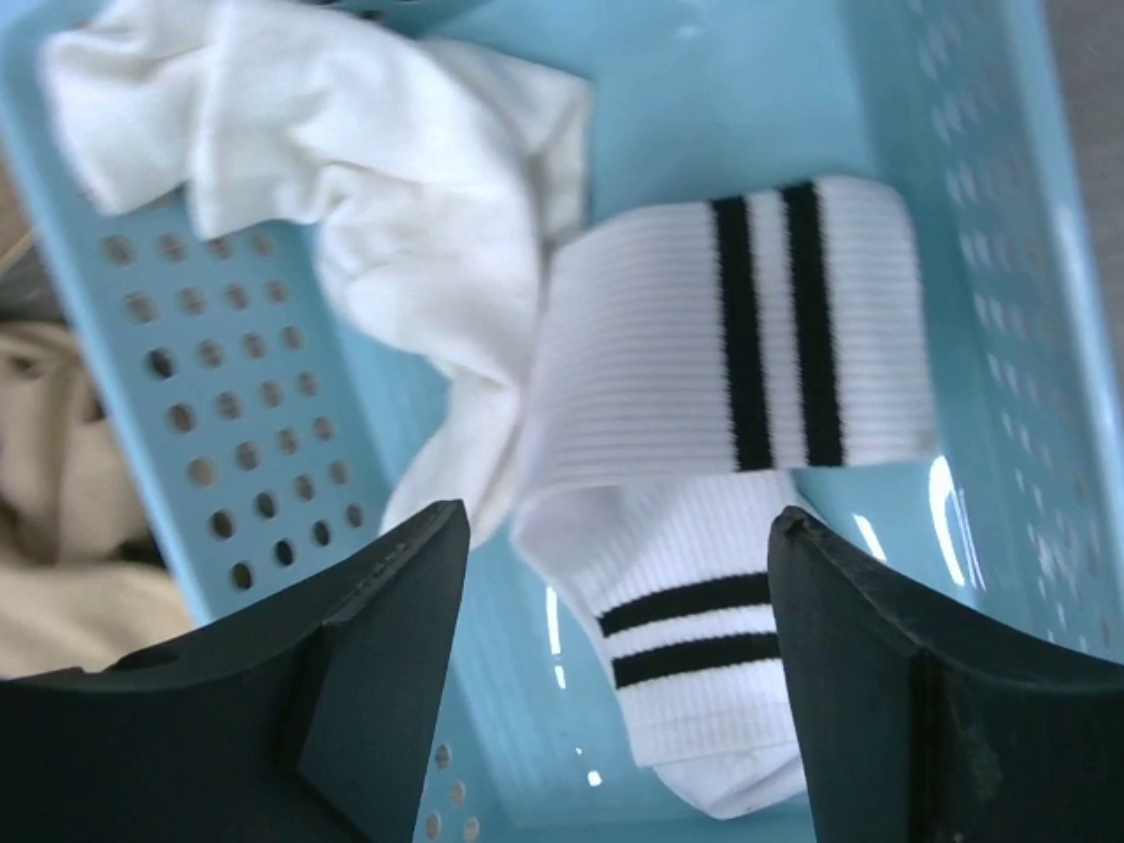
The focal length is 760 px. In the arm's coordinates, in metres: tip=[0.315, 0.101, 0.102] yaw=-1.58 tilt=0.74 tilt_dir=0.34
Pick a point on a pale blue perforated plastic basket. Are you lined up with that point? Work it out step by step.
Pale blue perforated plastic basket: pixel (763, 92)
Going straight down, the gripper lands at: (660, 477)
Error right in the picture ≈ 0.016 m
Error up in the picture ≈ 0.096 m
Picture right, in the arm's axes = (cos(yaw), sin(yaw)) = (cos(-1.58), sin(-1.58)) = (-0.009, -1.000)
Picture up, in the arm's axes = (-sin(yaw), cos(yaw)) = (1.000, -0.009)
Move = error right × picture right + error up × picture up = 0.016 × (-0.009, -1.000) + 0.096 × (1.000, -0.009) = (0.096, -0.017) m
Goal = tip + move = (0.315, 0.101) + (0.096, -0.017) = (0.411, 0.084) m
Length of the move = √(0.096² + (-0.017)²) = 0.097 m
Lined up (within 0.02 m)? 0.097 ≥ 0.02, so no
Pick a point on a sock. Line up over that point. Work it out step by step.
Sock: pixel (731, 367)
Going straight down, the gripper lands at: (660, 477)
Error right in the picture ≈ 0.015 m
Error up in the picture ≈ 0.025 m
Picture right, in the arm's axes = (cos(yaw), sin(yaw)) = (cos(-1.58), sin(-1.58)) = (-0.009, -1.000)
Picture up, in the arm's axes = (-sin(yaw), cos(yaw)) = (1.000, -0.009)
Move = error right × picture right + error up × picture up = 0.015 × (-0.009, -1.000) + 0.025 × (1.000, -0.009) = (0.025, -0.015) m
Goal = tip + move = (0.315, 0.101) + (0.025, -0.015) = (0.340, 0.086) m
Length of the move = √(0.025² + (-0.015)²) = 0.029 m
Lined up already (within 0.02 m)? 0.029 ≥ 0.02, so no
